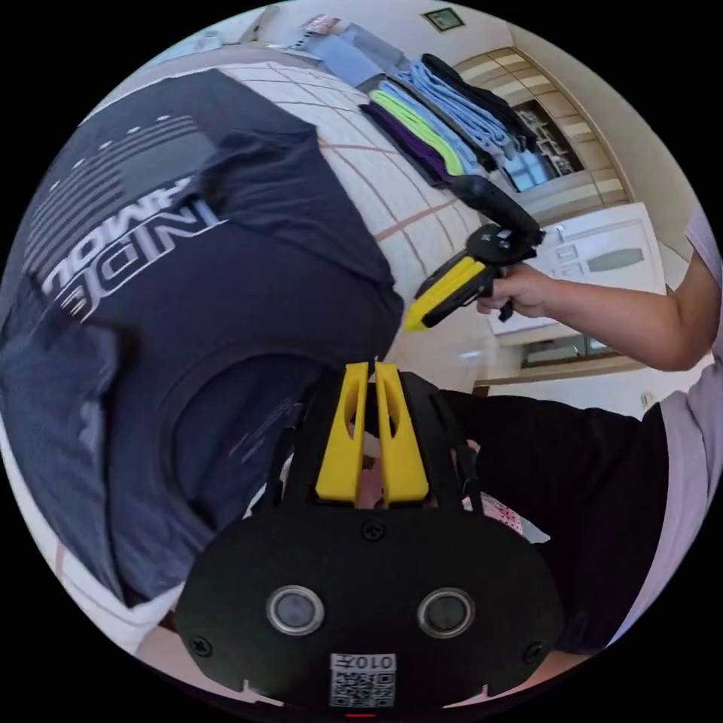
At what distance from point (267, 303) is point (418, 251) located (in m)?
0.271

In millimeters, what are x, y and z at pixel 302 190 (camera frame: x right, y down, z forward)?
(-68, -196, 178)

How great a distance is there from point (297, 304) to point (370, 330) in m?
0.093

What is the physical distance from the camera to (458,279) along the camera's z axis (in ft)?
0.583

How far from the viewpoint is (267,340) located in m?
0.158

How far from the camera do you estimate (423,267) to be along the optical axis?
1.065ft

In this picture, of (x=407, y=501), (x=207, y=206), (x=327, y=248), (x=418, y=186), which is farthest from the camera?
(x=418, y=186)

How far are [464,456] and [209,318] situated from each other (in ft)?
0.583

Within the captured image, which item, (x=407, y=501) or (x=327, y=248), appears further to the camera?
(x=327, y=248)

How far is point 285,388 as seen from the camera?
171mm

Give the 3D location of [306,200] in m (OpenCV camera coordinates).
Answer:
(-0.062, -0.182, 0.182)

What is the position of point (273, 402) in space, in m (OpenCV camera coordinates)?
(-0.075, 0.027, 0.164)

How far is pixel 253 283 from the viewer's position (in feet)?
0.498

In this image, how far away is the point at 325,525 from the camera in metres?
0.047

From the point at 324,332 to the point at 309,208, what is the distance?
139mm

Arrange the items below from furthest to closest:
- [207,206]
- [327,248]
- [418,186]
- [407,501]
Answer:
[418,186] > [327,248] > [207,206] > [407,501]

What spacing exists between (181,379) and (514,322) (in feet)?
6.912

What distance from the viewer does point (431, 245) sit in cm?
34.3

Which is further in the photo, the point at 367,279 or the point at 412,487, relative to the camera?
the point at 367,279

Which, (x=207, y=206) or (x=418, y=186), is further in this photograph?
(x=418, y=186)

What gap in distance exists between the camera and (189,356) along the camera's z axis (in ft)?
0.391

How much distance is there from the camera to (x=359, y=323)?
0.740 ft

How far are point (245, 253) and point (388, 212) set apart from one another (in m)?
0.236
